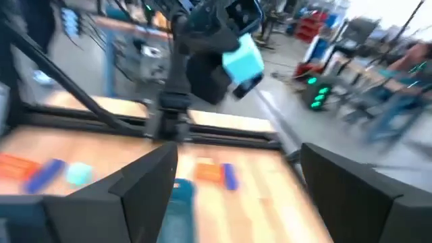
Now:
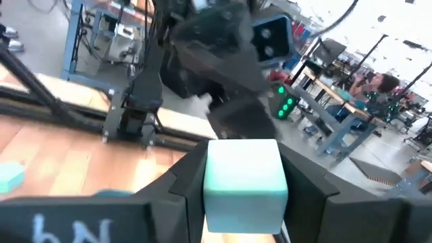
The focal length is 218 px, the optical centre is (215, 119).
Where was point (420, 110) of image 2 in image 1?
out of view
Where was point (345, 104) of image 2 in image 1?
[388, 83]
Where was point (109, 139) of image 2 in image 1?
[153, 140]
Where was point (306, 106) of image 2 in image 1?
[342, 93]
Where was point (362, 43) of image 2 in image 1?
[395, 16]
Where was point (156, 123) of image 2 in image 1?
[190, 122]
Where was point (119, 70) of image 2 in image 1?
[152, 87]
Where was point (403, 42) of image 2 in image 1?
out of view
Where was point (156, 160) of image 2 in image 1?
[195, 154]
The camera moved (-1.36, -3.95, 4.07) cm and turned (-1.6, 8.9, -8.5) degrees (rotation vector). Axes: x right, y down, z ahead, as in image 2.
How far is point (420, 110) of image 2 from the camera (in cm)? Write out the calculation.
In image 1: out of view, so can't triangulate
Depth ≈ 382.6 cm
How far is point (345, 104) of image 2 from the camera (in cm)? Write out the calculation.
In image 1: (388, 83)
Lens distortion: small
With the camera's turn undone = (388, 83) rotated by (1.6, -8.9, 8.5) degrees = (342, 102)
Disparity in x = 342 − 345 = -3 px, too small to triangulate
Depth ≈ 313.2 cm
